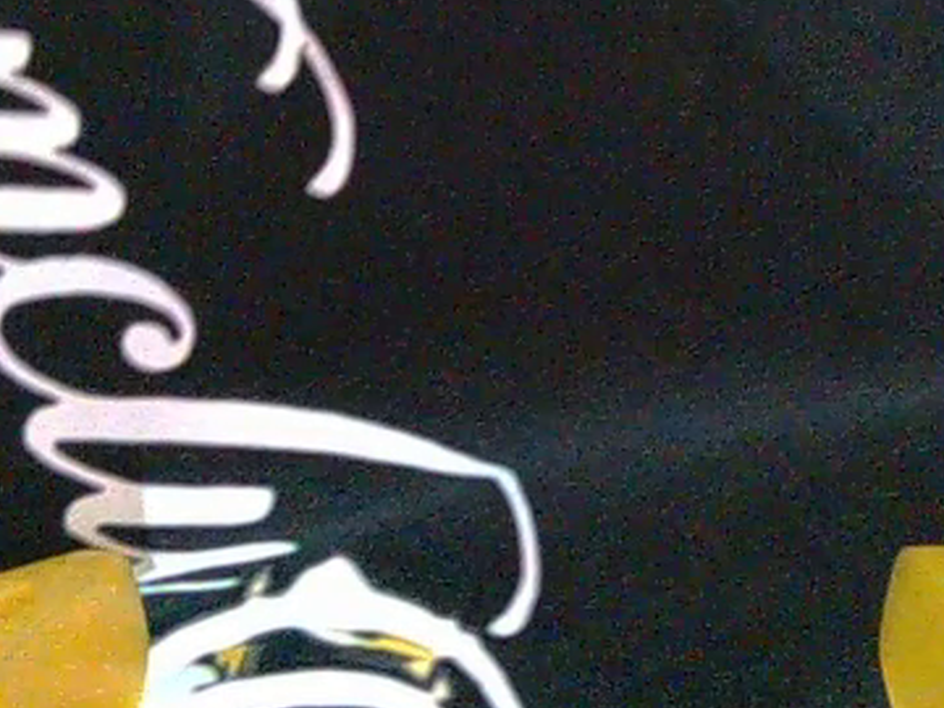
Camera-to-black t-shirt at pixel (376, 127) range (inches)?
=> 5.5 in
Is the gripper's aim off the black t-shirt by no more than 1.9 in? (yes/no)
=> yes
